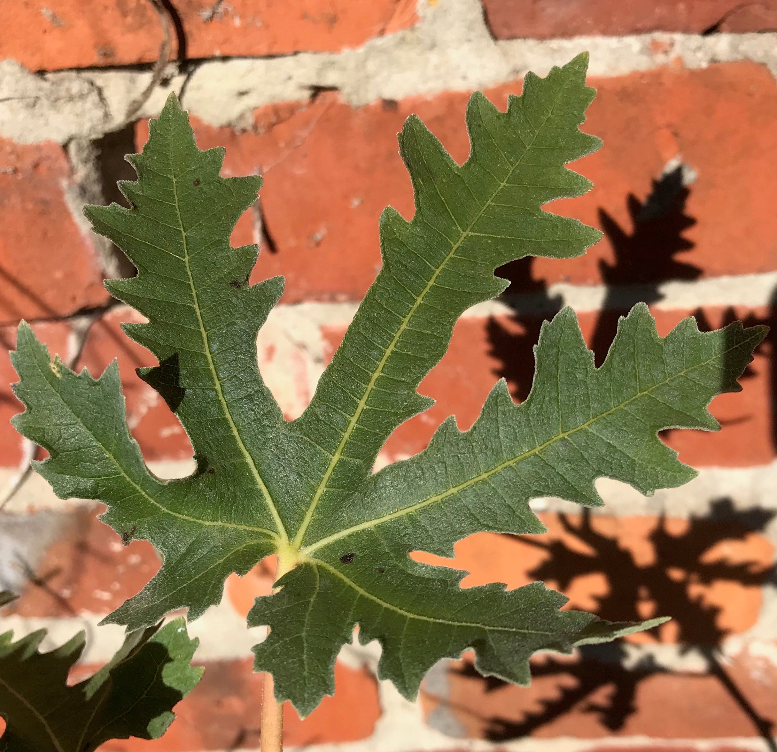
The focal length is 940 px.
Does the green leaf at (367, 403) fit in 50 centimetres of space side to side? Yes
